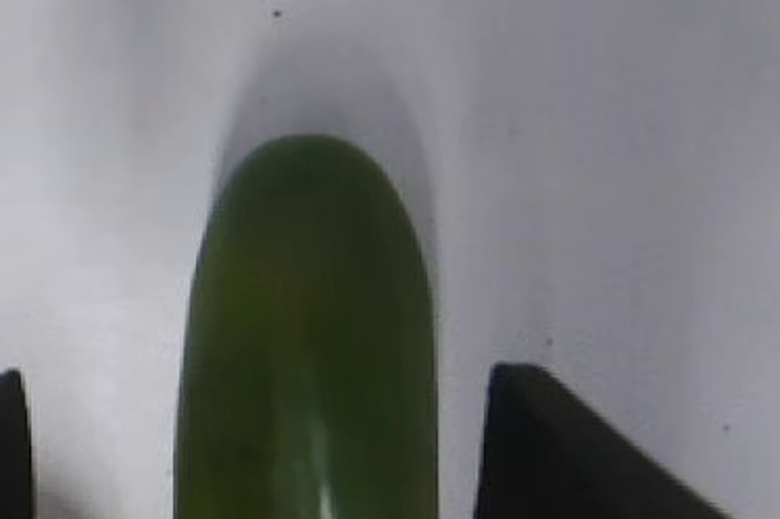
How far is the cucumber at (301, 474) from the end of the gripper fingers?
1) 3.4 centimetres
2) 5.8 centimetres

1) 3.4 centimetres

